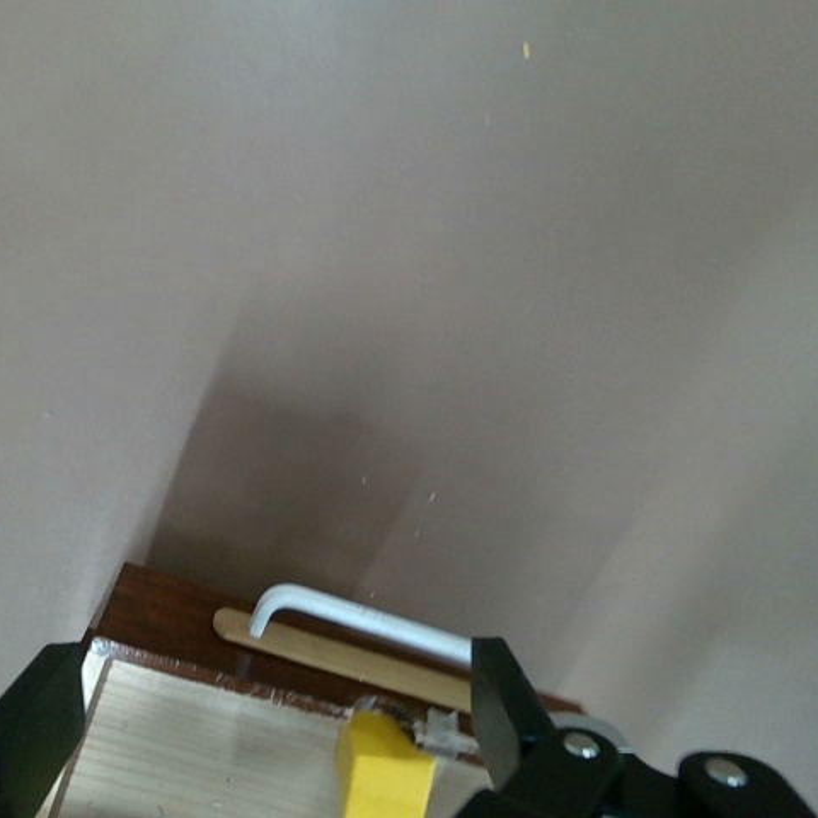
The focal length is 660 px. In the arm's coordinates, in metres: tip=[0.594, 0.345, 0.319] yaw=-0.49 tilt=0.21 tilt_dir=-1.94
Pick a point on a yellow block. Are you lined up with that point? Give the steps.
Yellow block: at (384, 774)
Where the gripper would land: (290, 350)
Gap right in the picture ≈ 0.052 m
Gap up in the picture ≈ -0.212 m
Picture right, in the arm's axes = (cos(yaw), sin(yaw)) = (cos(-0.49), sin(-0.49)) = (0.882, -0.471)
Picture up, in the arm's axes = (-sin(yaw), cos(yaw)) = (0.471, 0.882)
Move = gap right × picture right + gap up × picture up = 0.052 × (0.882, -0.471) + (-0.212) × (0.471, 0.882) = (-0.054, -0.211) m
Target = tip + move = (0.594, 0.345) + (-0.054, -0.211) = (0.540, 0.134) m
Length of the move = √((-0.054)² + (-0.211)²) = 0.218 m
Lined up (within 0.02 m)? 0.218 ≥ 0.02, so no
